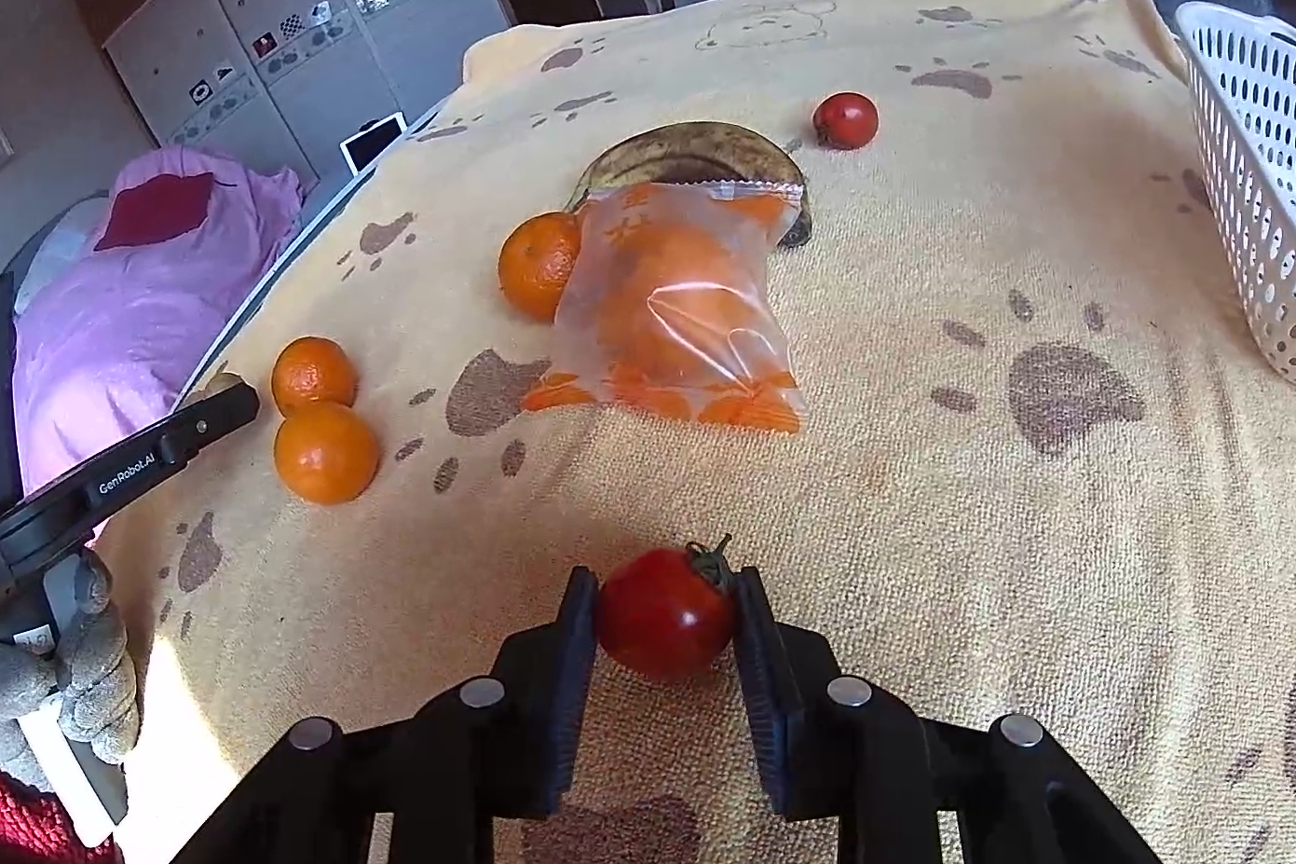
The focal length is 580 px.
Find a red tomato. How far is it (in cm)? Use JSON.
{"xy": [664, 612], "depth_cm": 10.7}
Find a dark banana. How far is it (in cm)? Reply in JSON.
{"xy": [700, 149], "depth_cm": 21.4}
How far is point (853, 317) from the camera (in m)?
0.171
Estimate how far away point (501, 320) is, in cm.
22.3
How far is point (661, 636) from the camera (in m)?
0.106
